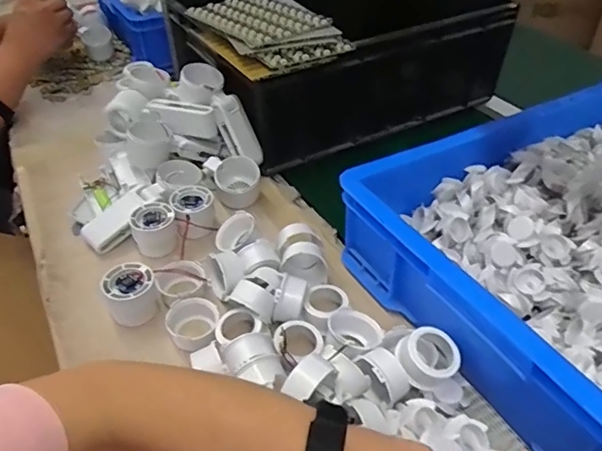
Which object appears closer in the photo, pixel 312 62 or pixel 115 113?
pixel 312 62

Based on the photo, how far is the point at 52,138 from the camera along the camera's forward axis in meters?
0.80

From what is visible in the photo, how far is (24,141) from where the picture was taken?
810 mm

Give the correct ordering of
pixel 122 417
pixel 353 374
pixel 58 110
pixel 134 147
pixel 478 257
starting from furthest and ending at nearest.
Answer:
pixel 58 110 → pixel 134 147 → pixel 478 257 → pixel 353 374 → pixel 122 417

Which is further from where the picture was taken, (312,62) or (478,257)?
(312,62)

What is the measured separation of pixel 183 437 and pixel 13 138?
718 millimetres

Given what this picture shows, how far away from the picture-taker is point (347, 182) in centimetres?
54.0

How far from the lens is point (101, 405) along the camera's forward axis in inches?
10.85

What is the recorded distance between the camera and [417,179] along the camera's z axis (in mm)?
590

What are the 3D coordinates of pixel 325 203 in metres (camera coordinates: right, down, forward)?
(0.040, -0.035, 0.825)

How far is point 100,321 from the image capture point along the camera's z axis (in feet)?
1.84

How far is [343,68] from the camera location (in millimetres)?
697

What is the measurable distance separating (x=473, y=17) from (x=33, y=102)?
76.4 cm

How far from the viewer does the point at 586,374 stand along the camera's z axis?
395 millimetres

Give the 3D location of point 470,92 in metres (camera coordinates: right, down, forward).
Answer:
(0.280, -0.221, 0.863)

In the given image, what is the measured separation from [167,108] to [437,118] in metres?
0.44

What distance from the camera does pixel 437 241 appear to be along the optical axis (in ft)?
1.87

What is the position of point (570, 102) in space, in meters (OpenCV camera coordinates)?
(0.342, -0.157, 0.672)

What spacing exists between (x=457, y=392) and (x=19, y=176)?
26.13 inches

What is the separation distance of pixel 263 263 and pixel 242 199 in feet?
0.68

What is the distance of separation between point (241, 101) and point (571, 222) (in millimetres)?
431

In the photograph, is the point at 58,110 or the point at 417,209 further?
the point at 58,110

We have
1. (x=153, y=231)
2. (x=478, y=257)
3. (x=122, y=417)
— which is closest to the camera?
(x=122, y=417)
